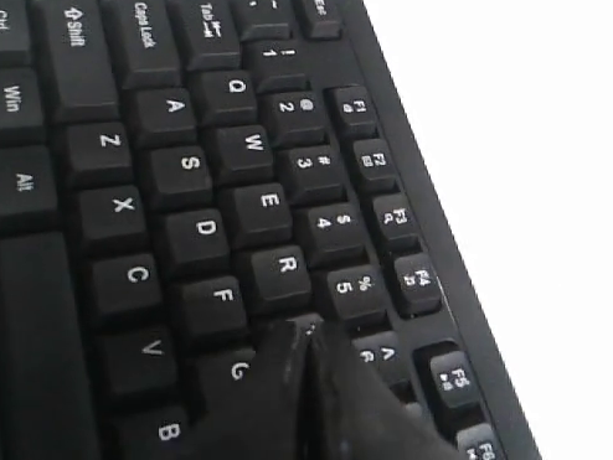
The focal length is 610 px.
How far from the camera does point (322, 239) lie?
0.166 metres

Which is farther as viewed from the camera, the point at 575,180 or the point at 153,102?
the point at 575,180

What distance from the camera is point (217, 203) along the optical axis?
0.536 ft

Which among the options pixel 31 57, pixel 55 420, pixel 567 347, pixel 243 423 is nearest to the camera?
pixel 243 423

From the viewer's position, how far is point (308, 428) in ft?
0.340

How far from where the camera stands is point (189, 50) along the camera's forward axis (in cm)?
17.6

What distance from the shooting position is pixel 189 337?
14.6 centimetres

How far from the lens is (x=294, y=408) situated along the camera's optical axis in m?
0.084

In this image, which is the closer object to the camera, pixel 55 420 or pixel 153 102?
pixel 55 420

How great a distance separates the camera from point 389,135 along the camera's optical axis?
0.615 feet

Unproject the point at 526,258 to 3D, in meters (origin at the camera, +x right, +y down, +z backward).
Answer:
(0.077, 0.010, -0.217)

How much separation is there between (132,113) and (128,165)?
0.016 meters

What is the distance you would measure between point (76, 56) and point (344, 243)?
0.088 metres

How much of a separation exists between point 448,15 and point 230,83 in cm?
11.7

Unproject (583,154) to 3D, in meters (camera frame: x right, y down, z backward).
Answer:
(0.110, -0.030, -0.246)

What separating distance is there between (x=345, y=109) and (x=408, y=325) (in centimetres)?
6.7

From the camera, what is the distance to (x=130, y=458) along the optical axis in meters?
0.132

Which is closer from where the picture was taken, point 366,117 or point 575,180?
point 366,117

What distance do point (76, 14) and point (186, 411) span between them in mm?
111

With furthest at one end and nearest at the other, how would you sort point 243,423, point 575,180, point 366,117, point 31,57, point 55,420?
point 575,180 > point 366,117 > point 31,57 > point 55,420 > point 243,423

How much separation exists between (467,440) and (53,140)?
5.09 inches

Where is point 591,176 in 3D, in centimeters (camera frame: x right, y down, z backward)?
(11.1, -2.1, -24.2)

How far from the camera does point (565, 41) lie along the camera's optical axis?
268 millimetres
